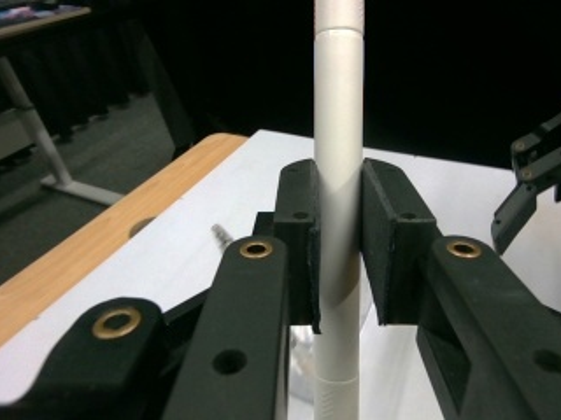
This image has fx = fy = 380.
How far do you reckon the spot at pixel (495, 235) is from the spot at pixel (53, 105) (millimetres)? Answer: approximately 2549 mm
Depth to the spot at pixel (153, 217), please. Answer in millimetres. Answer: approximately 503 mm
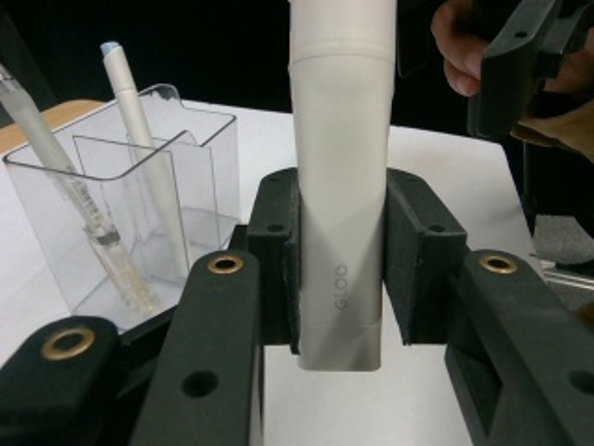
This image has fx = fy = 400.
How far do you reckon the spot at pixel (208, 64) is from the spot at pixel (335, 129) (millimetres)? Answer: approximately 912 mm
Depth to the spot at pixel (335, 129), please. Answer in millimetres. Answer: approximately 83 mm
